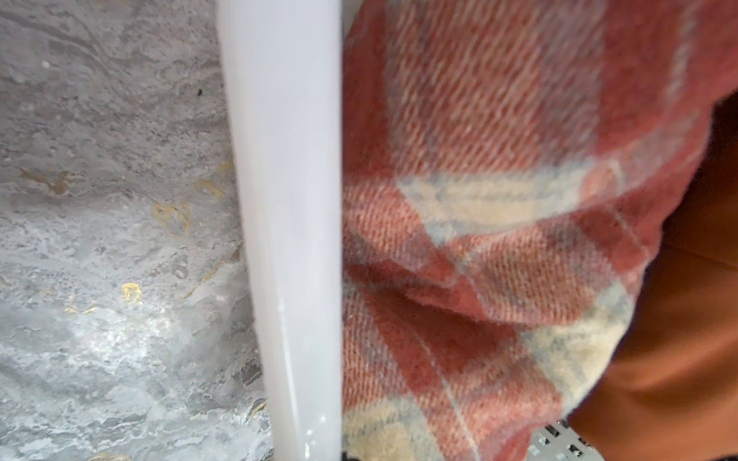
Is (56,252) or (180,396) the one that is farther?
(180,396)

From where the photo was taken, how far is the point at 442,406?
0.114 metres

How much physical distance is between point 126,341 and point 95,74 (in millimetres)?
97

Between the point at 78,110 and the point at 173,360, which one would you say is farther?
the point at 173,360

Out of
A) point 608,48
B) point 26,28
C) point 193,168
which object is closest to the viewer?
point 608,48

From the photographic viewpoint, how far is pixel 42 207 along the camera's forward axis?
0.119 metres

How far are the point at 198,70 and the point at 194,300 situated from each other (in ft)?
0.291

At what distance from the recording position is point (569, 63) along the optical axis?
0.067 m

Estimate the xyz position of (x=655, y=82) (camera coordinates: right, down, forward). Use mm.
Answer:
(45, -22, 70)

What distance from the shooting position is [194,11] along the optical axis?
13.6 cm

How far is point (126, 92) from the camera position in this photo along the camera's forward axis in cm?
12.8

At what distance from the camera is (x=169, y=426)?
167 mm

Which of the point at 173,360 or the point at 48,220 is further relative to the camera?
the point at 173,360

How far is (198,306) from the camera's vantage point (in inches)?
6.35

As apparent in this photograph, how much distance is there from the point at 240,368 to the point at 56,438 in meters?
0.080

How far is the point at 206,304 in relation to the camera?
0.537 feet

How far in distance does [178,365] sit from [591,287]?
0.163 m

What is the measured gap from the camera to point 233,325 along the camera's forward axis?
175 millimetres

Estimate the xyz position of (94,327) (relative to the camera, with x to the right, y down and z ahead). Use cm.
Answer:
(-11.1, 3.7, 13.7)

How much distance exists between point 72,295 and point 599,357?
0.604 ft

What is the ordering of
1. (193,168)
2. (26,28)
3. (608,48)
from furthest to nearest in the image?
(193,168), (26,28), (608,48)

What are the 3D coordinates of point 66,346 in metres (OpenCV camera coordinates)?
(-0.119, 0.043, 0.133)

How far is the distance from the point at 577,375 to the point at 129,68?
0.175 m
